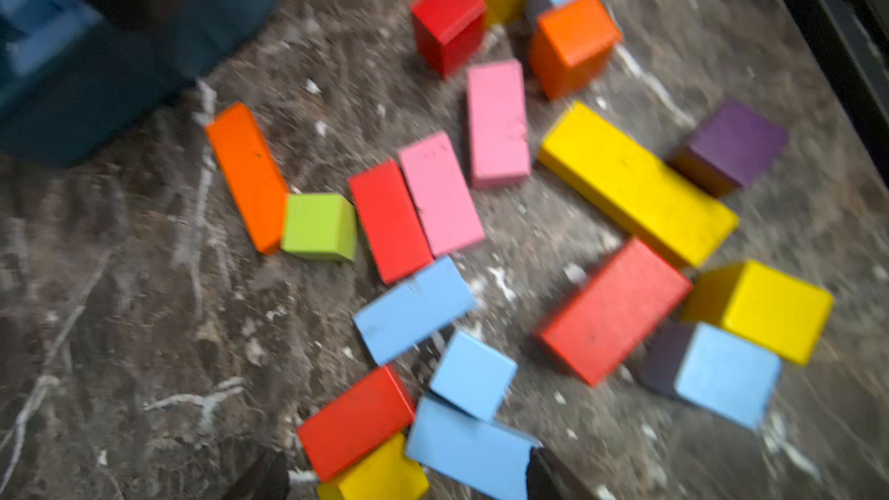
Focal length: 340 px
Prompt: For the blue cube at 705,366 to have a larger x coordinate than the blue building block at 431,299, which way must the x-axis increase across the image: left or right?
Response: right

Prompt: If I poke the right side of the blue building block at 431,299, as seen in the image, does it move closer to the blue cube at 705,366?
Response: no

